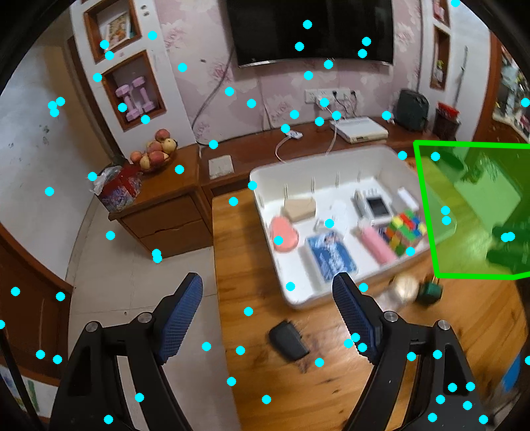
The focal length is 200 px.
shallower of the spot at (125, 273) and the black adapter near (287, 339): the black adapter near (287, 339)
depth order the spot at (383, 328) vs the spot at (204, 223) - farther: the spot at (204, 223)
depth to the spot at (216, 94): 95 cm
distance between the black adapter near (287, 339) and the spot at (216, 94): 115 cm
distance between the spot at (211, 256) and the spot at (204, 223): 22 cm
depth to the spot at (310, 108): 113 cm
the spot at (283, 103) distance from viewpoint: 108 cm
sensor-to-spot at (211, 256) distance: 110 cm
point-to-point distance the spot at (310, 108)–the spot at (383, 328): 134 cm
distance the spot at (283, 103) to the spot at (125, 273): 148 cm
